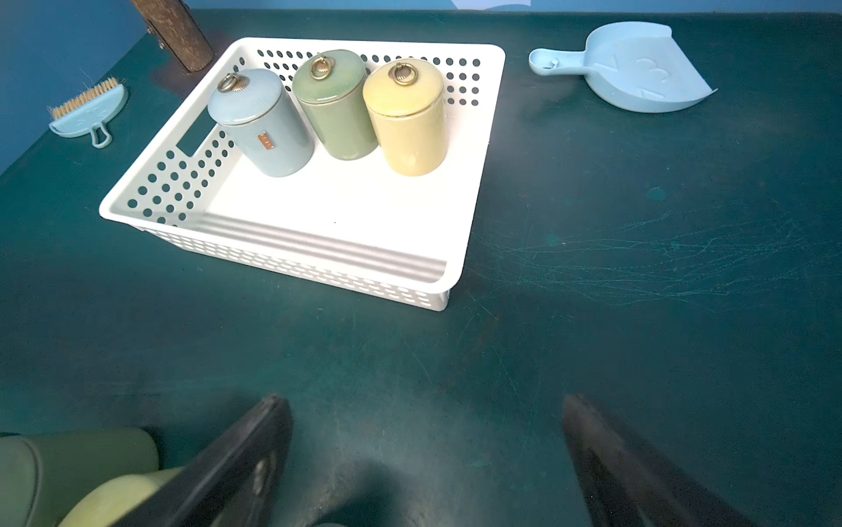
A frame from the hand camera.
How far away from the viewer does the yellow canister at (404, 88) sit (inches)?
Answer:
11.2 in
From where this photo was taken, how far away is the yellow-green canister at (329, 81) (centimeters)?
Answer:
30.7 cm
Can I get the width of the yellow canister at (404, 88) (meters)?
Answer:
0.073 m
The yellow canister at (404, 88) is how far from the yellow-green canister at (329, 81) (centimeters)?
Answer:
8.6 cm
